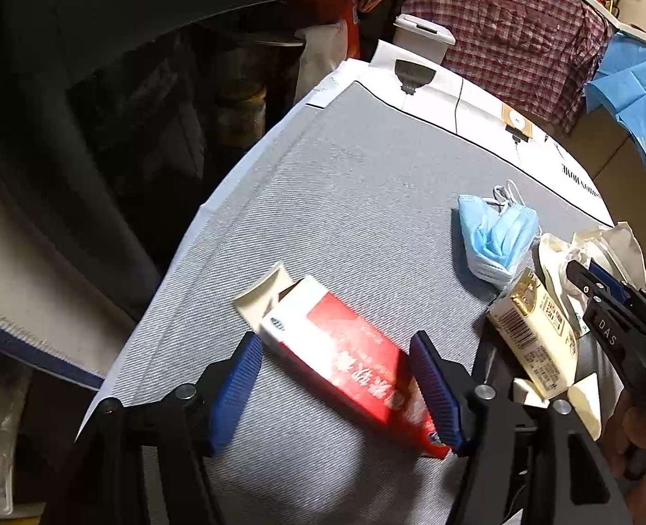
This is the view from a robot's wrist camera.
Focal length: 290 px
Q: Depth-wise, the surface at x=376, y=89 or the surface at x=98, y=246: which comes first?
A: the surface at x=98, y=246
Q: distance camera the surface at x=462, y=169
A rough figure will do.
A: ~9 inches
Q: Of the surface at x=365, y=475 and the surface at x=368, y=127, which one is farther from the camera?
A: the surface at x=368, y=127
Q: From this vantage point, how far off is the surface at x=547, y=114? A rough figure will do.
A: ~29 inches
Q: So how far away from us is the surface at x=485, y=115 in this picture? A rough figure will do.
A: ~12 inches
Q: For the log: distance between the surface at x=462, y=169 and the surface at x=98, y=246? A rough figure will do.
A: ~11 inches
Q: How far do you reckon the surface at x=365, y=475 is from the surface at x=485, y=115? A rough figure will do.
A: ~16 inches
